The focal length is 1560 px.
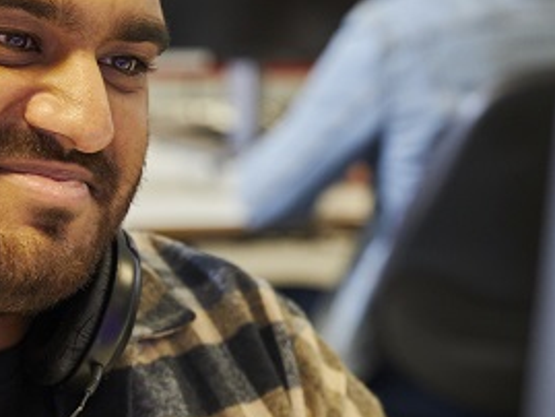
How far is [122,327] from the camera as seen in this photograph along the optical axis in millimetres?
1022

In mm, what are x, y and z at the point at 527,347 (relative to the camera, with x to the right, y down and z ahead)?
(319, 178, 2021)

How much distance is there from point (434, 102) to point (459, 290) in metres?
0.35

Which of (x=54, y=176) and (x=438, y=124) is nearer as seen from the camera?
(x=54, y=176)

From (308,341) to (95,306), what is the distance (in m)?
0.23

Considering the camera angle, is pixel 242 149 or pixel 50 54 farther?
pixel 242 149

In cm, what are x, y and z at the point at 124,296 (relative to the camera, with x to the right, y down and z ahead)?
(-10, 6, 103)

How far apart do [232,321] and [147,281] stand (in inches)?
2.7

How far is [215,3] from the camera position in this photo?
262 centimetres

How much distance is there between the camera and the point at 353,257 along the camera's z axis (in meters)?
2.27

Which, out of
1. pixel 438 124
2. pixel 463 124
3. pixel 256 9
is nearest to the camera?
pixel 463 124

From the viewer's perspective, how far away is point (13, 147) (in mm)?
945

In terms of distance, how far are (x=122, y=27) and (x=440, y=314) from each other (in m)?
1.09

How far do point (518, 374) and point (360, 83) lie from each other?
0.48m

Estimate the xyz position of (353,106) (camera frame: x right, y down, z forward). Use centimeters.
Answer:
(11, -15, 226)

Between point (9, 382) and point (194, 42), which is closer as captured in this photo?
point (9, 382)

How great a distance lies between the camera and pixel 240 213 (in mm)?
2337

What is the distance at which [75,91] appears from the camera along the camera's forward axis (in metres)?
0.96

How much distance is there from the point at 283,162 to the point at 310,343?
1.09 meters

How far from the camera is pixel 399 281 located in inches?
78.7

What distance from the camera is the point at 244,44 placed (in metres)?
2.65

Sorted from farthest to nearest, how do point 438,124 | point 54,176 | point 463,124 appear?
point 438,124
point 463,124
point 54,176

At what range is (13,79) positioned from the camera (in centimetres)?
95
